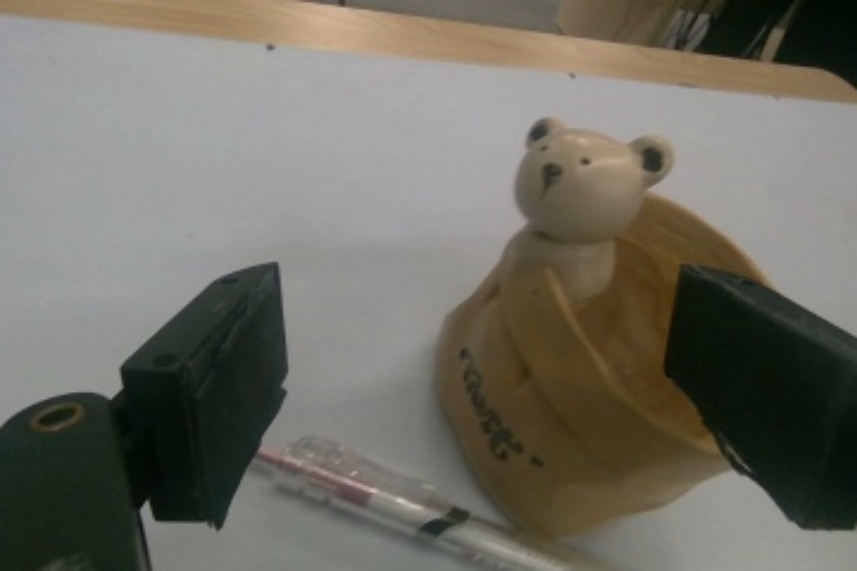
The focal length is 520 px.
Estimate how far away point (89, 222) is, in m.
0.19
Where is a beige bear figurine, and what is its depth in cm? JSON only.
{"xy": [586, 443], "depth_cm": 12.0}
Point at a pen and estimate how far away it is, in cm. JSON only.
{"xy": [320, 469], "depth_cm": 15.1}
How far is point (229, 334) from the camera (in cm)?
7.6
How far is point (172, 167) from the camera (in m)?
0.21
